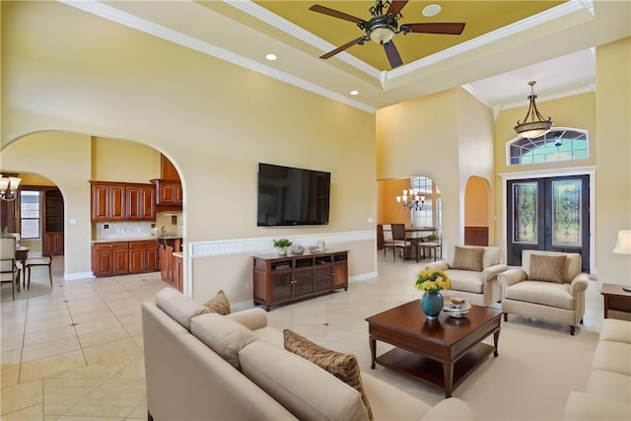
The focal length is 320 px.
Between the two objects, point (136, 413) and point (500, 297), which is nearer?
point (136, 413)

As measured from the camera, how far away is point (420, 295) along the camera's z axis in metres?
5.68

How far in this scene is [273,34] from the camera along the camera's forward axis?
165 inches

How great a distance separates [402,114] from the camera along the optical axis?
8328 mm

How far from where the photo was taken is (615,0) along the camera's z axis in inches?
140

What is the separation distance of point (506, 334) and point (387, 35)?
3.67m

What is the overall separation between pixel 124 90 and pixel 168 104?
0.51 m

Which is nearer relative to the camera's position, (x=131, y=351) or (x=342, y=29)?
(x=131, y=351)

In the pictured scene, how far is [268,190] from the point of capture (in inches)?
206

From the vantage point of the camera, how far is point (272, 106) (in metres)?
5.35

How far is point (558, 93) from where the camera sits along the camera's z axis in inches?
305

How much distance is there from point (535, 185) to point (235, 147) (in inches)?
303

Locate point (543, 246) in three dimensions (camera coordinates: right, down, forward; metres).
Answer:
(5.82, 0.93, 8.05)

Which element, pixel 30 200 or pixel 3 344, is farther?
pixel 30 200

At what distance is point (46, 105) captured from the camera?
11.2 ft

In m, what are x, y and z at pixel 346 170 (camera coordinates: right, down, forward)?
(0.65, -0.85, 6.65)

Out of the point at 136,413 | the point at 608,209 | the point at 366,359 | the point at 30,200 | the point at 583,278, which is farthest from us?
the point at 30,200

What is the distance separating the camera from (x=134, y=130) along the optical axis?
394 cm

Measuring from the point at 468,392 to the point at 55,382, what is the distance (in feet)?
11.7

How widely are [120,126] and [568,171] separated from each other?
9179mm

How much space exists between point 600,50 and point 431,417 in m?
6.07

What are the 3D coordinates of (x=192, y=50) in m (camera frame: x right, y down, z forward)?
(-1.71, -2.23, 4.40)

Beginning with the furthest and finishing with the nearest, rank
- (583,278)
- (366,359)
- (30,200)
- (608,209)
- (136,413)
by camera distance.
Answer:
1. (30,200)
2. (608,209)
3. (583,278)
4. (366,359)
5. (136,413)
